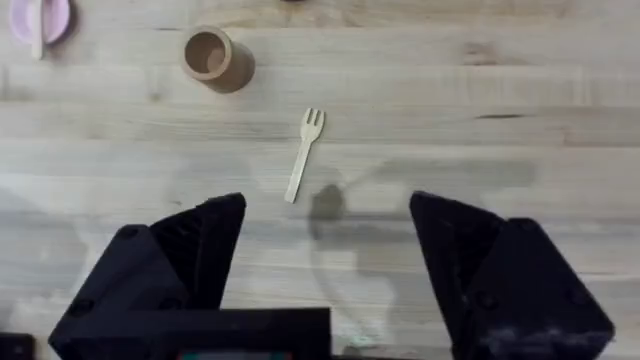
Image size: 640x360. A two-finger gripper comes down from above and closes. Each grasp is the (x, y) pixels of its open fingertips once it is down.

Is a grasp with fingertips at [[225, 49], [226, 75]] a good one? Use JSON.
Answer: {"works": false, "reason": "too_narrow"}

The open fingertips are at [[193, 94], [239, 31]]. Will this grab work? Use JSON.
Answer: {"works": true}

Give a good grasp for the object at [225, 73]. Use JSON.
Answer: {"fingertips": [[194, 90], [241, 35]]}

